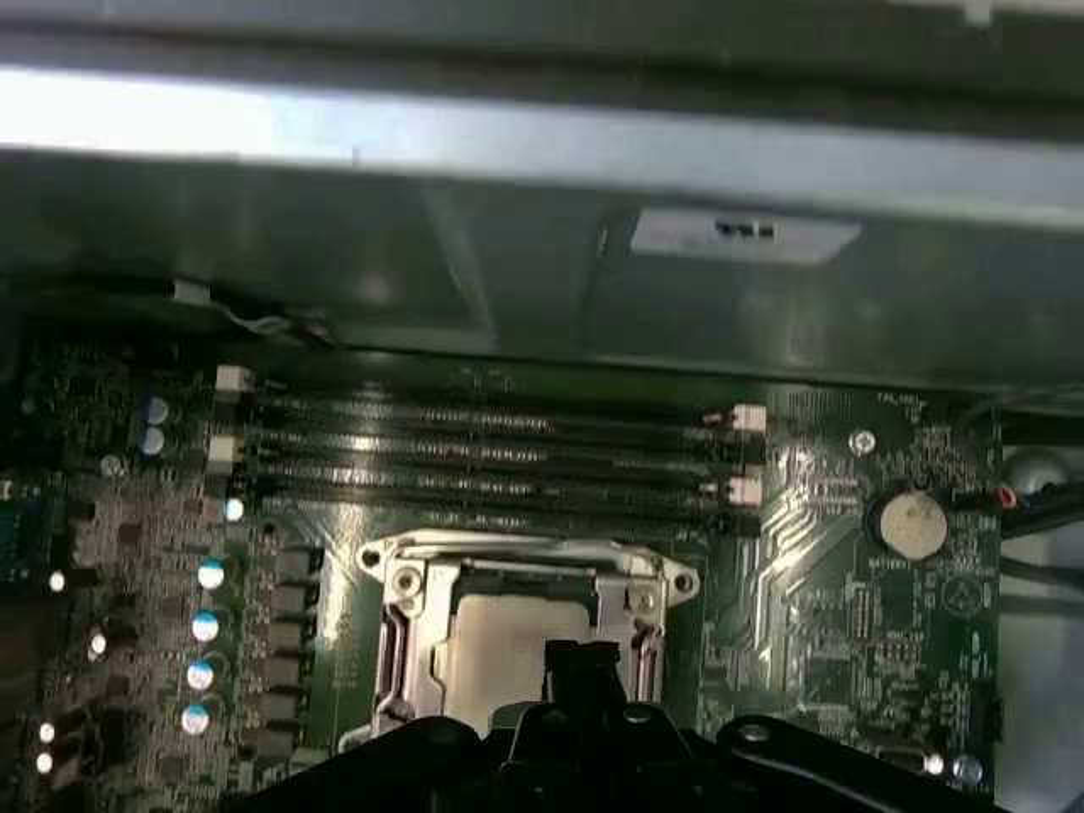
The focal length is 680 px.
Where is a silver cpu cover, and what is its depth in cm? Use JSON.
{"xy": [476, 602], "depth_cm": 19.3}
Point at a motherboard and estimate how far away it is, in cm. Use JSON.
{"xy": [193, 490], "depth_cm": 20.3}
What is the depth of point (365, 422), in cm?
20.4
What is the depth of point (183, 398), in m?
0.205
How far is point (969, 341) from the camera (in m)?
0.143
